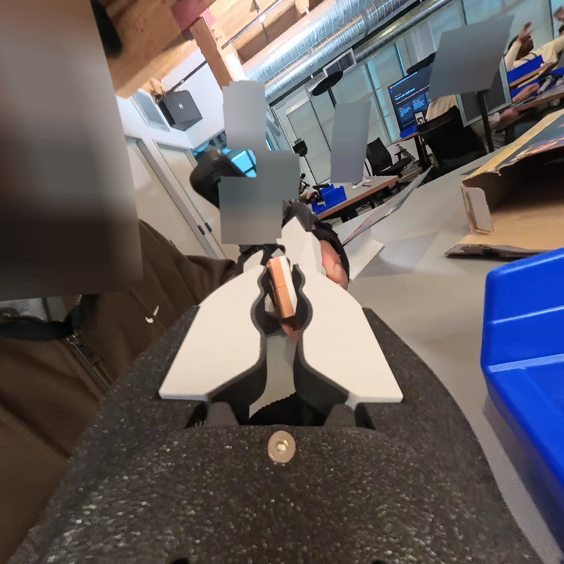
What depth does the camera see the spot at [478, 382] at?
~6.6 in

Does the spot at [131, 398] fall at a range of less than 2 in from the camera?
no

Estimate the distance between the camera and the spot at [406, 47].
~193.4 in

Give me the depth of the spot at [145, 125].
~123.7 in

